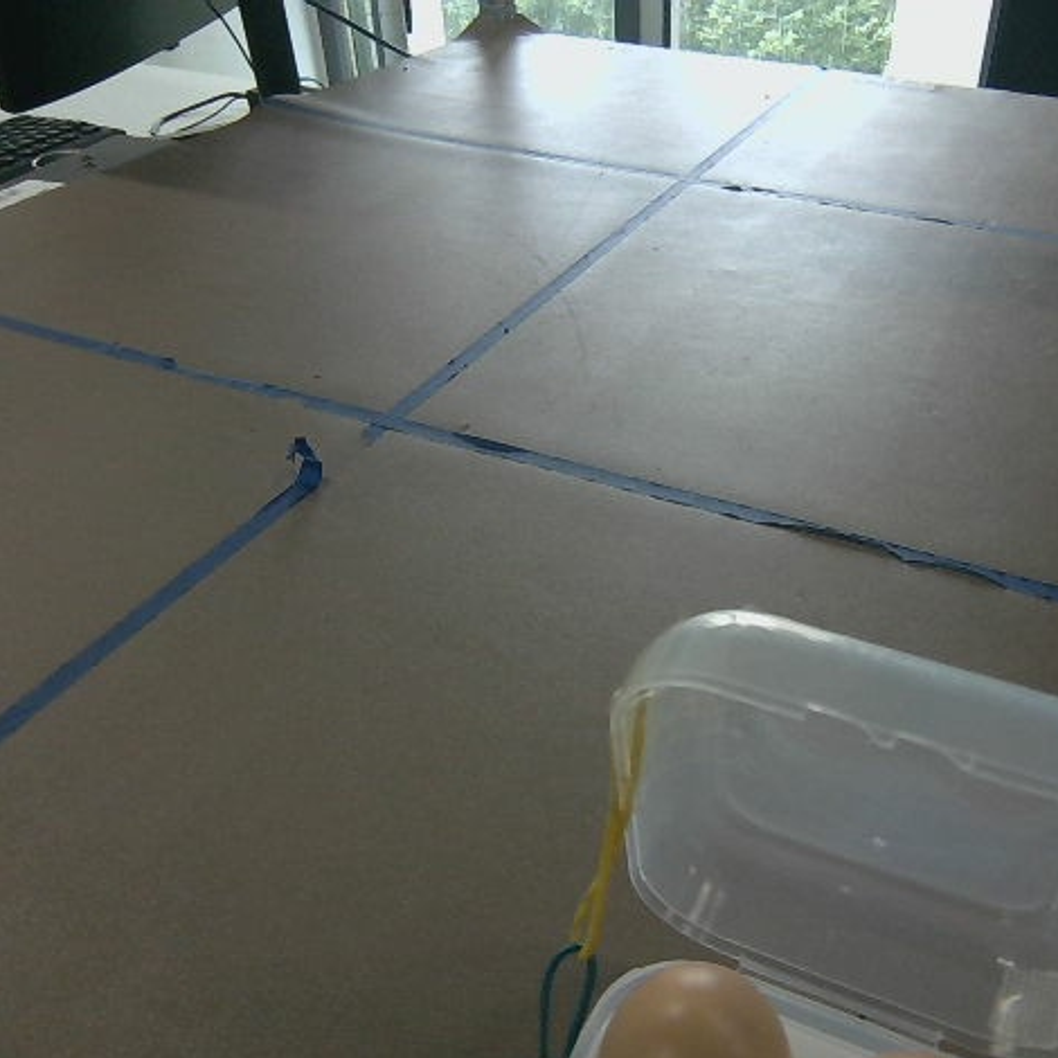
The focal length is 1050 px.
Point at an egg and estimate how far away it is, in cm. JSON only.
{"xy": [694, 1023], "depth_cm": 19.5}
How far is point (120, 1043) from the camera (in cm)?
25.9
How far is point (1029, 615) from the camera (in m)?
0.424
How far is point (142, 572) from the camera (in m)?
0.404
